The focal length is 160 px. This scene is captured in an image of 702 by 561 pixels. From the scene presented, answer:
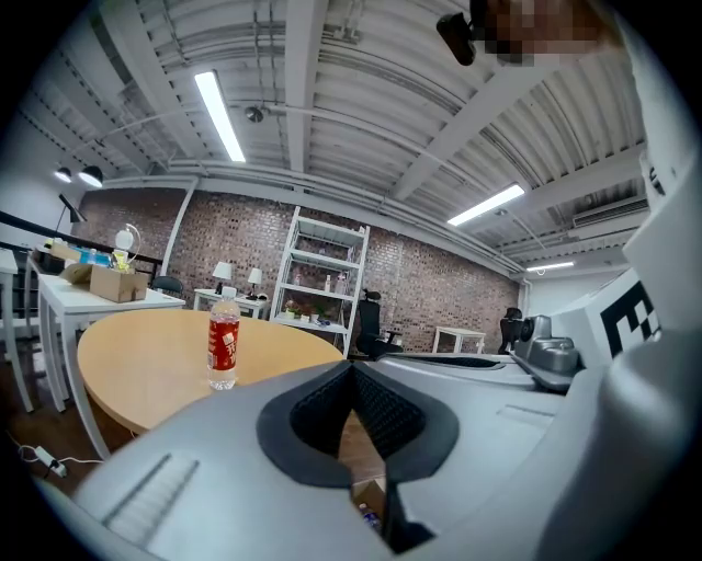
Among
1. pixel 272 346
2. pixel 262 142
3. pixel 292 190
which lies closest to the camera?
pixel 272 346

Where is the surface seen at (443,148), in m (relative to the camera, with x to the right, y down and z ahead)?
(1.027, -1.437, 1.371)

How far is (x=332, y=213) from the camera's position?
2711 mm

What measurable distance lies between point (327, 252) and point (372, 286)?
942mm

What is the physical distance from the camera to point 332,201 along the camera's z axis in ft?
8.946

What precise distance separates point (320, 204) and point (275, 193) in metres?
0.808

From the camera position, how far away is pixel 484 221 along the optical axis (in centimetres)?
238.7

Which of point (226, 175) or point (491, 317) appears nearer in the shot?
point (226, 175)

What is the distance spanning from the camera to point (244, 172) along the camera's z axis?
80.05 inches

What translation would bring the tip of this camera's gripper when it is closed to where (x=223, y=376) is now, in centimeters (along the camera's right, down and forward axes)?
(-28.4, 15.9, 16.7)

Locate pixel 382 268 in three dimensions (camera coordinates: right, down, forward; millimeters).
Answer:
(571, -187, 2836)

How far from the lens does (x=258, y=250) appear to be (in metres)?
2.387

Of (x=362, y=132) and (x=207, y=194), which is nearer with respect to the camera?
(x=362, y=132)

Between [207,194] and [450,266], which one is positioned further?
[450,266]

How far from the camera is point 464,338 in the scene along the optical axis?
10.492ft

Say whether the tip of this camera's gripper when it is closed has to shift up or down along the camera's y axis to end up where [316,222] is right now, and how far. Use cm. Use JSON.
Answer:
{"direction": "up", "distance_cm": 77.2}

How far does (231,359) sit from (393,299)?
2.753 m

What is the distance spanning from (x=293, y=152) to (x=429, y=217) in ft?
7.585

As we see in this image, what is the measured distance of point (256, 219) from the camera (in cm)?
240.9

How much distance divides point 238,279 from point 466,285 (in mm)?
4506

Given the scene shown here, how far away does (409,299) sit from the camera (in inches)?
114.90

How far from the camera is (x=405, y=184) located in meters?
2.138

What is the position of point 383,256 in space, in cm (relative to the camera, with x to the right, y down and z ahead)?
(59.7, -40.3, 286.2)

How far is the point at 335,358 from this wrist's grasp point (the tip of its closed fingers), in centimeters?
60.0

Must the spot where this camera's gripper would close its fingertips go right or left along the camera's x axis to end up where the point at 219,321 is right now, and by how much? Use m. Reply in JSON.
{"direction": "left", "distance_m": 0.265}

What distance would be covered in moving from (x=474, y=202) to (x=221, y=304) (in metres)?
3.492

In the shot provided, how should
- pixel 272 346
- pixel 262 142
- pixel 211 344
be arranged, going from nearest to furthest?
pixel 211 344, pixel 272 346, pixel 262 142
